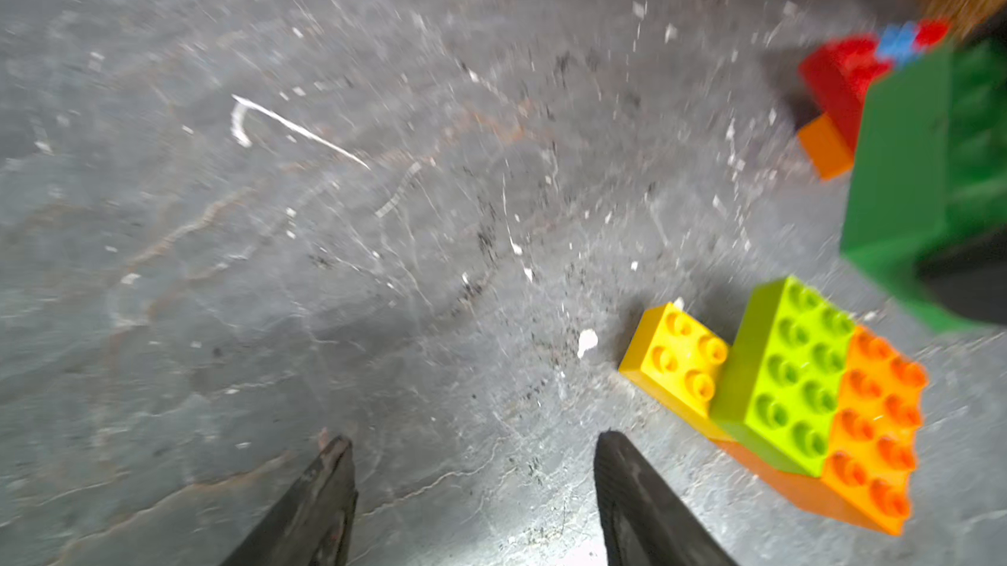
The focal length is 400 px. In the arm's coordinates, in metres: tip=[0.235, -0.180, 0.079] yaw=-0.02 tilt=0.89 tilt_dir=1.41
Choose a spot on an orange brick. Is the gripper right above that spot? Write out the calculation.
Orange brick: pixel (877, 423)
Where the gripper would land: (448, 447)
Error right in the image ≈ 0.167 m
Error up in the image ≈ 0.007 m
Image right, in the arm's axes = (cos(yaw), sin(yaw)) = (cos(-0.02), sin(-0.02)) = (1.000, -0.020)
Image up, in the arm's axes = (-sin(yaw), cos(yaw)) = (0.020, 1.000)
Move = error right × image right + error up × image up = 0.167 × (1.000, -0.020) + 0.007 × (0.020, 1.000) = (0.167, 0.004) m
Goal = tip + move = (0.235, -0.180) + (0.167, 0.004) = (0.402, -0.176) m
Length of the move = √(0.167² + 0.004²) = 0.167 m
Lined up (within 0.02 m)? 0.167 ≥ 0.02, so no
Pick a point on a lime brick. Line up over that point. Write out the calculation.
Lime brick: pixel (785, 375)
Where the gripper would land: (448, 447)
Error right in the image ≈ 0.126 m
Error up in the image ≈ 0.024 m
Image right, in the arm's axes = (cos(yaw), sin(yaw)) = (cos(-0.02), sin(-0.02)) = (1.000, -0.020)
Image up, in the arm's axes = (-sin(yaw), cos(yaw)) = (0.020, 1.000)
Move = error right × image right + error up × image up = 0.126 × (1.000, -0.020) + 0.024 × (0.020, 1.000) = (0.126, 0.021) m
Goal = tip + move = (0.235, -0.180) + (0.126, 0.021) = (0.361, -0.159) m
Length of the move = √(0.126² + 0.021²) = 0.128 m
Lined up before moving (within 0.02 m)? 0.128 ≥ 0.02, so no
